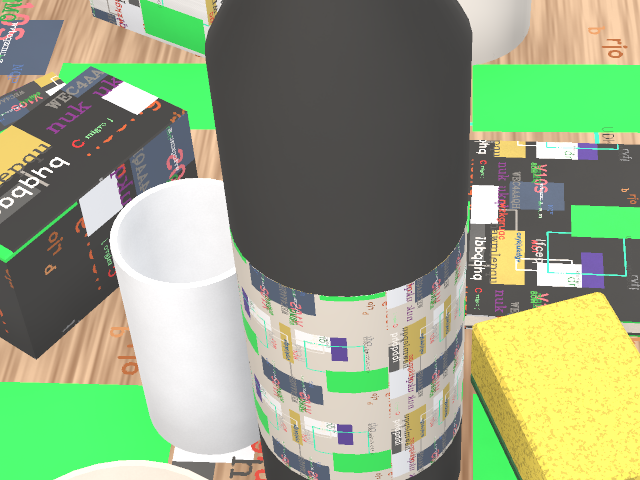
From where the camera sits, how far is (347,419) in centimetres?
52.2

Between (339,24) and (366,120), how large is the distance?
31 mm

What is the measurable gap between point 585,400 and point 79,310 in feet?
0.832

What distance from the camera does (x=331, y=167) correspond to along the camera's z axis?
431 mm

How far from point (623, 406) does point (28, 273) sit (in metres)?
0.274

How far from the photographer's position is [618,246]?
683 mm

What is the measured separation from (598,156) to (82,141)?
27.2 centimetres

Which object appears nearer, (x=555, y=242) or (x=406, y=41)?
(x=406, y=41)

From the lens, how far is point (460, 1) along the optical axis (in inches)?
30.55

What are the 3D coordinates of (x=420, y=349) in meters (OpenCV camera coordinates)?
(0.037, 0.040, 0.504)

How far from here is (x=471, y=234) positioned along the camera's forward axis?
69.4 cm

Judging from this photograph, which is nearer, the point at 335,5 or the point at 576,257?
the point at 335,5

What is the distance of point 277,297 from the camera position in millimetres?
485

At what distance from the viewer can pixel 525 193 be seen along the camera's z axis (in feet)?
2.341

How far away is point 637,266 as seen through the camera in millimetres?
672

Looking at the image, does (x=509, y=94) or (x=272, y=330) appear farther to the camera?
(x=509, y=94)

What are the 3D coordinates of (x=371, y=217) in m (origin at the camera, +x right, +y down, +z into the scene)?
(0.017, -0.007, 0.447)

